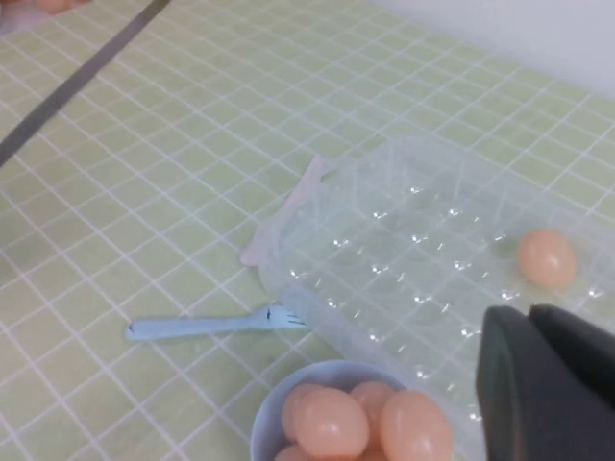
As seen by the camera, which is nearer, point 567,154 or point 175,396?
point 175,396

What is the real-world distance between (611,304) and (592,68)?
36.4 centimetres

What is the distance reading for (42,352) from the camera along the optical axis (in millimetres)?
493

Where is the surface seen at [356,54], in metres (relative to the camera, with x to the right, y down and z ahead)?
(0.082, -0.263, 0.838)

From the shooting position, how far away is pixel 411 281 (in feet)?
1.731

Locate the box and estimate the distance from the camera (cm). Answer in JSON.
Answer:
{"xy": [384, 240], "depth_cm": 56.6}

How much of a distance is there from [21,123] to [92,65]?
156 millimetres

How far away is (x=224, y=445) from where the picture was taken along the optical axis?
1.407 feet

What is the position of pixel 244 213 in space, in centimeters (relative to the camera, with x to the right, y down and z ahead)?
(-5.8, -2.5, 60.6)

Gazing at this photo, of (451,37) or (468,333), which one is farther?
(451,37)

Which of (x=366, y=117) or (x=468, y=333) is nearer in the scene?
(x=468, y=333)

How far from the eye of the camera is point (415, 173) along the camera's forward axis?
612mm

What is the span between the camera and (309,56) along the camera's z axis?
0.842 metres

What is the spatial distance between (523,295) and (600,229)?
83 millimetres

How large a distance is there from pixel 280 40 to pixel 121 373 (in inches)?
23.03

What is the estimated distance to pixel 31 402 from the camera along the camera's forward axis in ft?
1.512

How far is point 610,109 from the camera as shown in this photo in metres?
0.705

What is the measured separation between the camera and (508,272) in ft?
1.738
